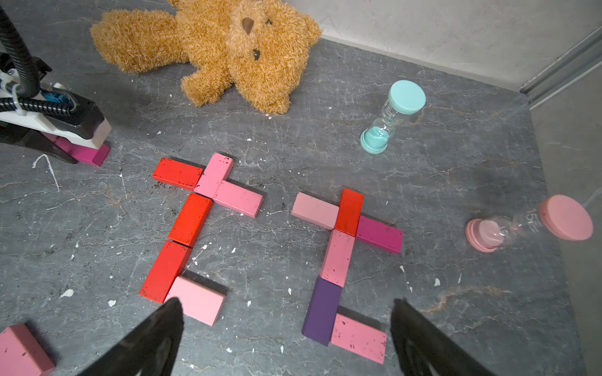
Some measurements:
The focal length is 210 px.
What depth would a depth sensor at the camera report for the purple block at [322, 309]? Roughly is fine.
24 cm or so.
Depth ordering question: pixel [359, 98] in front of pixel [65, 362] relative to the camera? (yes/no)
No.
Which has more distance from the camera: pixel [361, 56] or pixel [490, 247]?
Pixel [361, 56].
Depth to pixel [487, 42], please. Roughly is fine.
39 cm, roughly.
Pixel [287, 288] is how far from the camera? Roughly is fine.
Close to 26 cm.
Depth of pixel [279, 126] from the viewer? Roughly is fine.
Its depth is about 34 cm.
